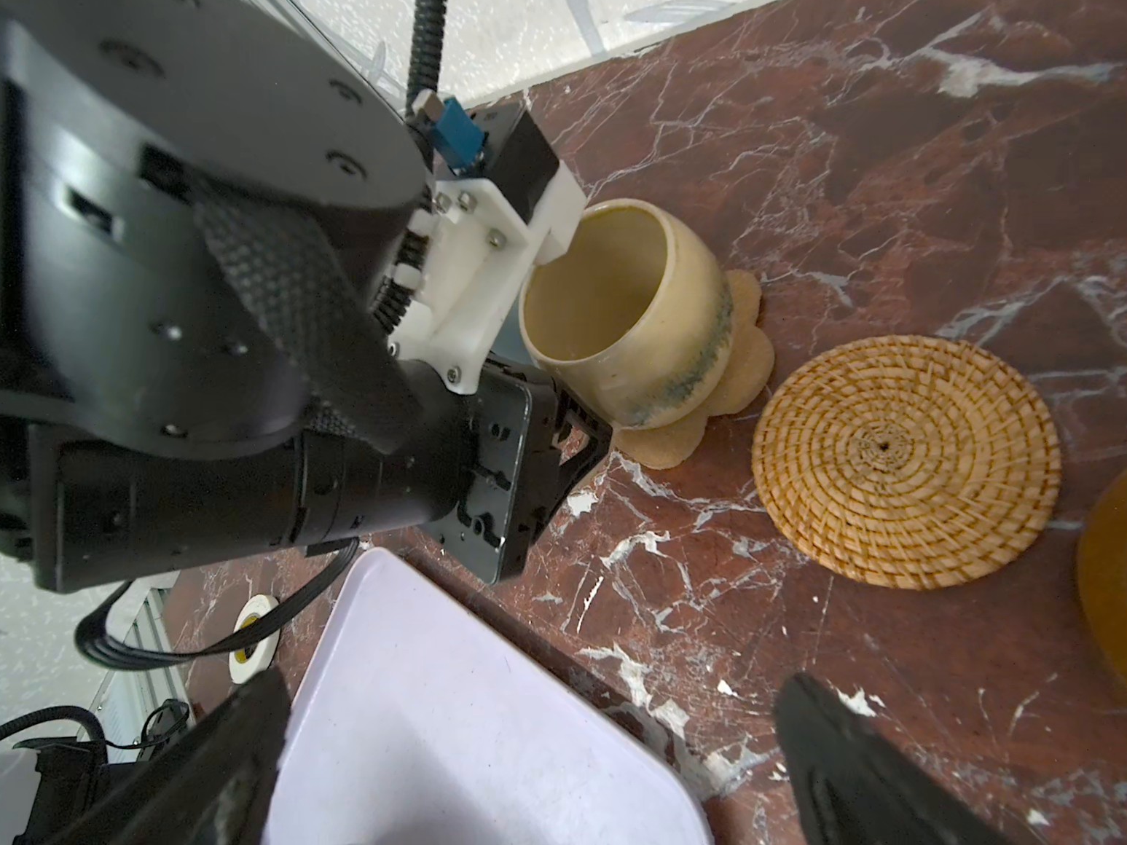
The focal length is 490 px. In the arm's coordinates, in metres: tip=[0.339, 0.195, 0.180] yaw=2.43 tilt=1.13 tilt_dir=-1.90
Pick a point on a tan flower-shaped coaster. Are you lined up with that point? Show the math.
Tan flower-shaped coaster: pixel (656, 447)
Where the gripper would land if lowered straight down: (760, 706)
Gap right in the picture ≈ -0.026 m
Gap up in the picture ≈ 0.122 m
Picture right, in the arm's axes = (cos(yaw), sin(yaw)) = (cos(2.43), sin(2.43)) = (-0.757, 0.653)
Picture up, in the arm's axes = (-sin(yaw), cos(yaw)) = (-0.653, -0.757)
Move = gap right · picture right + gap up · picture up = -0.026 · (-0.757, 0.653) + 0.122 · (-0.653, -0.757) = (-0.060, -0.109) m
New position = tip + move = (0.339, 0.195) + (-0.060, -0.109) = (0.279, 0.086) m
Distance to move = √((-0.060)² + (-0.109)²) = 0.124 m
Lined up (within 0.02 m)? 0.124 ≥ 0.02, so no
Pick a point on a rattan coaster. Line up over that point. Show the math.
Rattan coaster: pixel (904, 447)
Where the gripper would land if lowered straight down: (760, 706)
Gap right in the picture ≈ 0.082 m
Gap up in the picture ≈ 0.090 m
Picture right, in the arm's axes = (cos(yaw), sin(yaw)) = (cos(2.43), sin(2.43)) = (-0.757, 0.653)
Picture up, in the arm's axes = (-sin(yaw), cos(yaw)) = (-0.653, -0.757)
Move = gap right · picture right + gap up · picture up = 0.082 · (-0.757, 0.653) + 0.090 · (-0.653, -0.757) = (-0.121, -0.015) m
New position = tip + move = (0.339, 0.195) + (-0.121, -0.015) = (0.218, 0.180) m
Distance to move = √((-0.121)² + (-0.015)²) = 0.122 m
Lined up to begin with (within 0.02 m)? 0.122 ≥ 0.02, so no
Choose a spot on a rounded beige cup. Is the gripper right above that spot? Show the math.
Rounded beige cup: pixel (627, 368)
Where the gripper would land if lowered straight down: (760, 706)
Gap right in the picture ≈ -0.005 m
Gap up in the picture ≈ 0.121 m
Picture right, in the arm's axes = (cos(yaw), sin(yaw)) = (cos(2.43), sin(2.43)) = (-0.757, 0.653)
Picture up, in the arm's axes = (-sin(yaw), cos(yaw)) = (-0.653, -0.757)
Move = gap right · picture right + gap up · picture up = -0.005 · (-0.757, 0.653) + 0.121 · (-0.653, -0.757) = (-0.075, -0.095) m
New position = tip + move = (0.339, 0.195) + (-0.075, -0.095) = (0.264, 0.100) m
Distance to move = √((-0.075)² + (-0.095)²) = 0.121 m
Lined up (within 0.02 m)? 0.121 ≥ 0.02, so no
